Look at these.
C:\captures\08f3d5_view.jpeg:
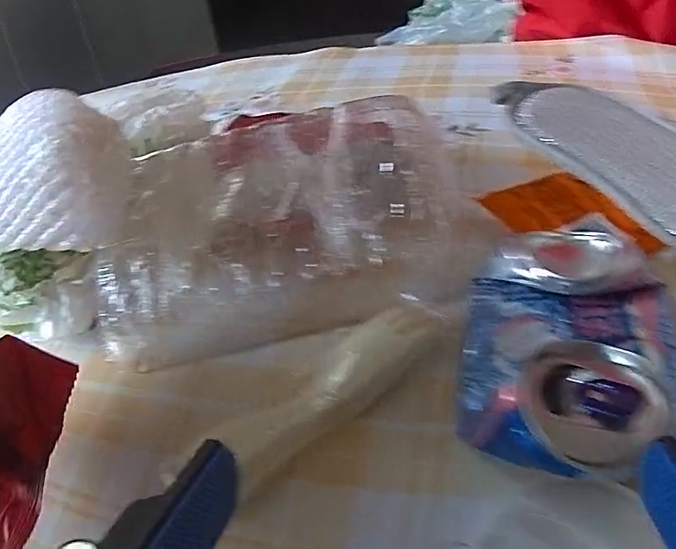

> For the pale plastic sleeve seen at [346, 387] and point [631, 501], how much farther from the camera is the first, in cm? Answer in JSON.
{"answer_cm": 5.4}
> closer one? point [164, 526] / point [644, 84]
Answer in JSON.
{"answer": "point [164, 526]"}
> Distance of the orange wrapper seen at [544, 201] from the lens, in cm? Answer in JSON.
{"answer_cm": 25.3}
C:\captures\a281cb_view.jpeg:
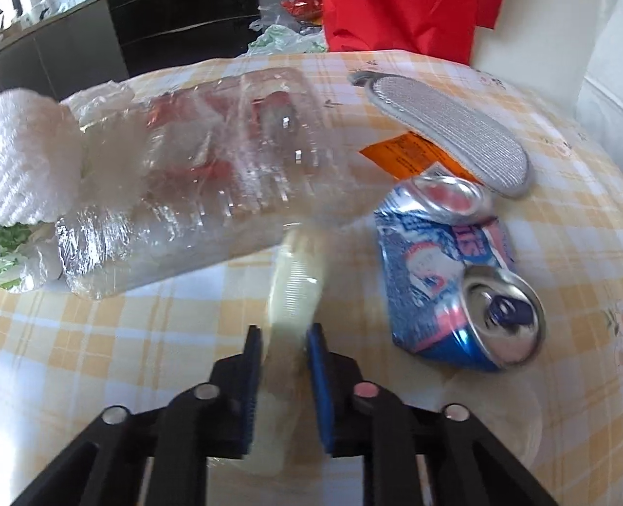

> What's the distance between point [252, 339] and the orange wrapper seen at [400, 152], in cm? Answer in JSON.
{"answer_cm": 16.2}
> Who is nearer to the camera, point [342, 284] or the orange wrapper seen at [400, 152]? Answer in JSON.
{"answer": "point [342, 284]"}
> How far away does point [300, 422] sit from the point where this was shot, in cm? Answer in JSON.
{"answer_cm": 11.1}
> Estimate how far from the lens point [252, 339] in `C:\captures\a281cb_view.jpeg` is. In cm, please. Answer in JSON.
{"answer_cm": 10.6}
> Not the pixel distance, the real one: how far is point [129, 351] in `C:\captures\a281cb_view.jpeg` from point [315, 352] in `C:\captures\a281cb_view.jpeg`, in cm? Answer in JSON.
{"answer_cm": 9.6}
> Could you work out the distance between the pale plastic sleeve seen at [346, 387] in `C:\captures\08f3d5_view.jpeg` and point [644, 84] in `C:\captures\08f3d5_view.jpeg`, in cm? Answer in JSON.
{"answer_cm": 36.3}
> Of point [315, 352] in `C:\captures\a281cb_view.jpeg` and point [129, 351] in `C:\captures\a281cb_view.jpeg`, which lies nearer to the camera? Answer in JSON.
{"answer": "point [315, 352] in `C:\\captures\\a281cb_view.jpeg`"}
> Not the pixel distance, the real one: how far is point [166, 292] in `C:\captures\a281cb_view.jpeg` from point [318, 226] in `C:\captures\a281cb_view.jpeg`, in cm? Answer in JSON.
{"answer_cm": 8.8}
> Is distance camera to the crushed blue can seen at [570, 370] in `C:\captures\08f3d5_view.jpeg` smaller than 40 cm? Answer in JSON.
{"answer": true}
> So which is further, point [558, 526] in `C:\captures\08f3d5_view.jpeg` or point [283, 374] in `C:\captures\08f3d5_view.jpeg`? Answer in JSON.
{"answer": "point [283, 374] in `C:\\captures\\08f3d5_view.jpeg`"}
